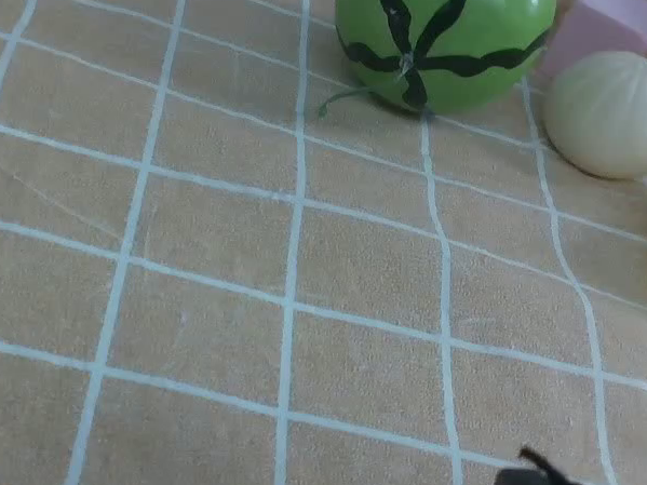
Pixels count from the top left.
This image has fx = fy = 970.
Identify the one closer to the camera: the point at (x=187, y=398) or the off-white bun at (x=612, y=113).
point at (x=187, y=398)
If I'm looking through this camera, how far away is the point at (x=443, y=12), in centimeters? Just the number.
32.1
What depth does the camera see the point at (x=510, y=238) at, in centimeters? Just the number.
33.1
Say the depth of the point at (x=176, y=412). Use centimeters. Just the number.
23.3
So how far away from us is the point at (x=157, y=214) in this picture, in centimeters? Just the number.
27.8
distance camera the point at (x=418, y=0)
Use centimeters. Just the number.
31.9
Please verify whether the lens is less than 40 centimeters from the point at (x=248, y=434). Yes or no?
Yes
